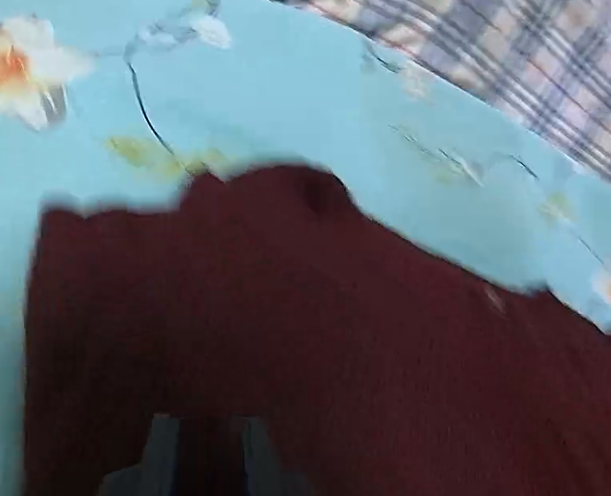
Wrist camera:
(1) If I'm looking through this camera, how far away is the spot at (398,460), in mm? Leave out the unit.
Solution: 163
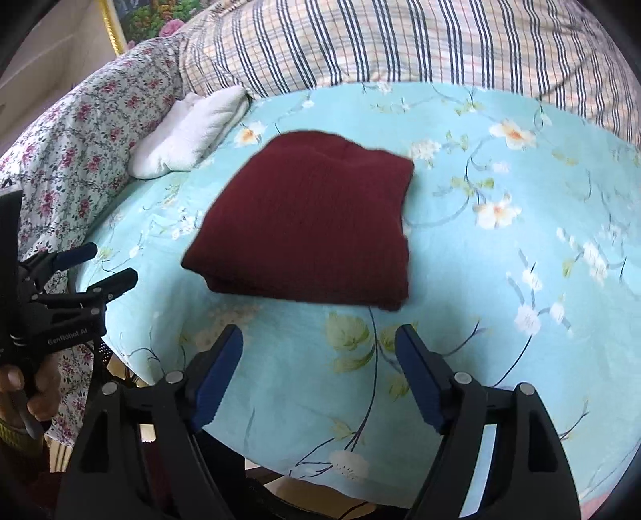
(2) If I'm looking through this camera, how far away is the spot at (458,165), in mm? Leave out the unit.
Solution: 302
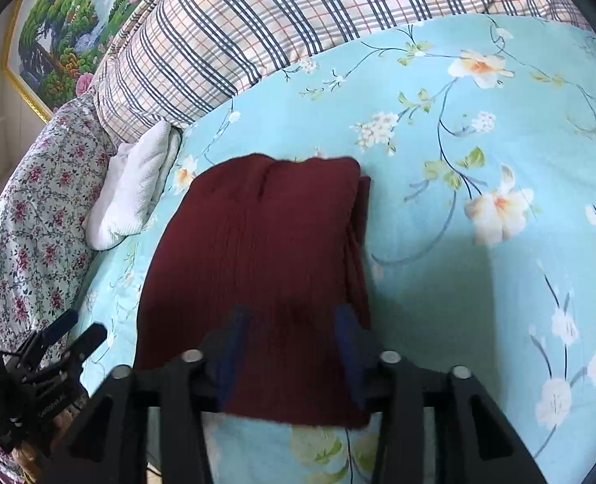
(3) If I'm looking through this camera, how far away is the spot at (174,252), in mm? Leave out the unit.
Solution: 225
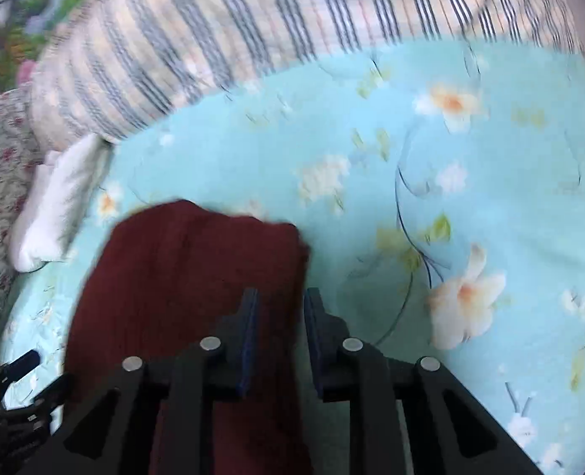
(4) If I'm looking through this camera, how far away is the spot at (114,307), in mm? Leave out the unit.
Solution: 165
